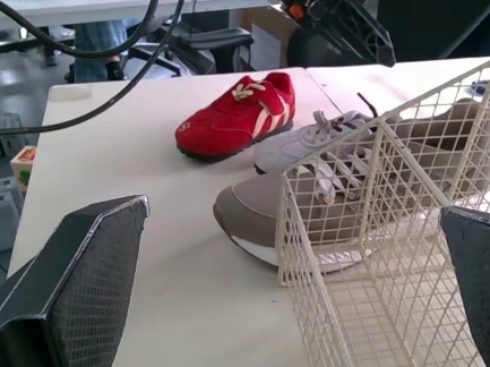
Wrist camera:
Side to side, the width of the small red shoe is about 0.068 m.
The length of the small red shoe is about 0.155 m.
